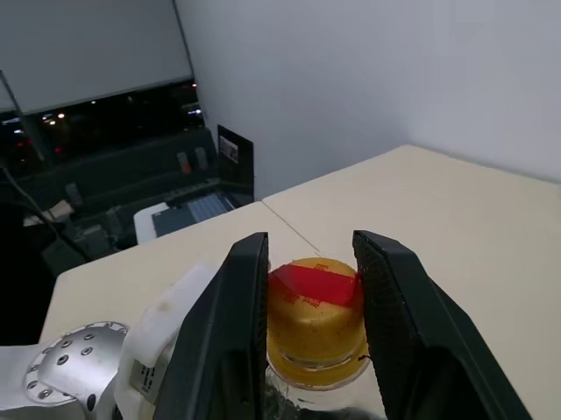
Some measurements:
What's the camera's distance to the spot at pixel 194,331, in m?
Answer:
Depth: 0.062 m.
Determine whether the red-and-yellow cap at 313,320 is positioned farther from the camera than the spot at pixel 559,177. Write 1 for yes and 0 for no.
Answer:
0
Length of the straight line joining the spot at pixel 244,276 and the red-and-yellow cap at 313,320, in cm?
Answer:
Roughly 2.2 cm.
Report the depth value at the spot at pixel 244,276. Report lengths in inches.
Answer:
Looks like 2.8 in.
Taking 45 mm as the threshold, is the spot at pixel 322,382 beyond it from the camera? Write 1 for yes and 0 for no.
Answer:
1
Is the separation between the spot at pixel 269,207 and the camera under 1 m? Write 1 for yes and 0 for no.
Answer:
1
